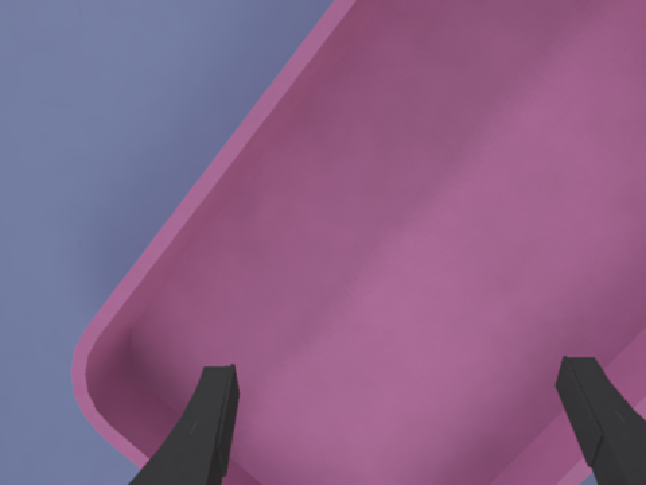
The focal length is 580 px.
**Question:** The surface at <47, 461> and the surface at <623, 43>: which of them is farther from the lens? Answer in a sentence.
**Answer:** Of the surface at <47, 461> and the surface at <623, 43>, the one farther from the camera is the surface at <47, 461>.

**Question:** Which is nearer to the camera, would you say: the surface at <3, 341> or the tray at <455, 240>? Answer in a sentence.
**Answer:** Comparing the surface at <3, 341> and the tray at <455, 240>, the smaller distance from the camera belongs to the tray at <455, 240>.

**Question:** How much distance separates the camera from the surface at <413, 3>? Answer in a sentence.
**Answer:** The surface at <413, 3> appears at a camera distance of 23.6 cm.

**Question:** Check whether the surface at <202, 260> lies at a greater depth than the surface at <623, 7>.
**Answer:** yes

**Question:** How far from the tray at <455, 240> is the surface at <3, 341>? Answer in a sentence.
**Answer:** A string stretched from the surface at <3, 341> to the tray at <455, 240> would measure 22.2 cm.

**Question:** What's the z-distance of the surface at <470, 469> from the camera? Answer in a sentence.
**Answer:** The surface at <470, 469> lies at roughly 25.7 cm from the camera.

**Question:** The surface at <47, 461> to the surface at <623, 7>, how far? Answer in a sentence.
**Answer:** From the surface at <47, 461> to the surface at <623, 7> it is 33.2 cm.

